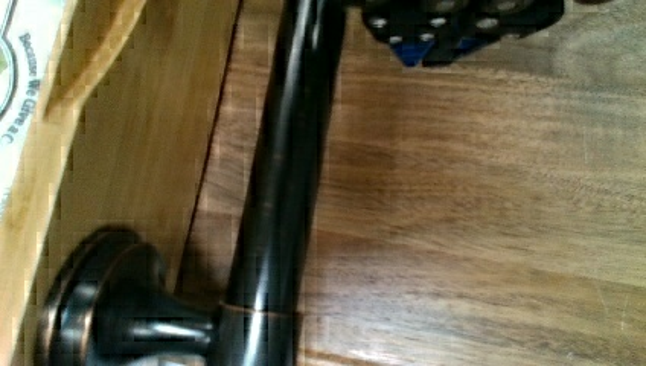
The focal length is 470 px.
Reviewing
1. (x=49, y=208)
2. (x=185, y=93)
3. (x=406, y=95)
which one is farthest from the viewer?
(x=406, y=95)

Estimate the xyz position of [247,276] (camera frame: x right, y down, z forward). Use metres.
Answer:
(-0.023, 0.028, 0.132)

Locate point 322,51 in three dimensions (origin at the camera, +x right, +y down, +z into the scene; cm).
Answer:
(-0.3, -4.0, 14.6)

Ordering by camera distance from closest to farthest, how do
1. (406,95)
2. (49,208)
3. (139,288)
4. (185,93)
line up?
(49,208), (139,288), (185,93), (406,95)

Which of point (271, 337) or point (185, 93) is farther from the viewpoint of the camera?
point (185, 93)

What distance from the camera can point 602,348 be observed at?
0.184 meters

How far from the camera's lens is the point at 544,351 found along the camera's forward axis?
7.31 inches

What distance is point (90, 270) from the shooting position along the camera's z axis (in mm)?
123

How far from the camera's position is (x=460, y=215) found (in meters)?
0.200

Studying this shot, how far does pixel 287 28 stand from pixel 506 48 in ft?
0.379

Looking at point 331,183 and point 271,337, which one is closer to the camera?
point 271,337

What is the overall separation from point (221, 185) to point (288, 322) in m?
0.094

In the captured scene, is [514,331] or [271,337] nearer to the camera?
[271,337]

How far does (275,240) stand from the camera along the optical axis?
13.4 cm

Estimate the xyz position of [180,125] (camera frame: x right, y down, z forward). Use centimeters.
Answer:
(-5.6, -2.0, 17.7)

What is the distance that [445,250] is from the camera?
0.647 feet

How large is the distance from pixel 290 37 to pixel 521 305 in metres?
0.138

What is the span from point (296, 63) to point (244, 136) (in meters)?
0.077

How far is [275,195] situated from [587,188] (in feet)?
0.456

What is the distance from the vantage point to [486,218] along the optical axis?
0.199 metres

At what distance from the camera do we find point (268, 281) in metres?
0.131

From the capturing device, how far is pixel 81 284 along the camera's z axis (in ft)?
0.394

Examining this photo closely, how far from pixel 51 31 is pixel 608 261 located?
244mm
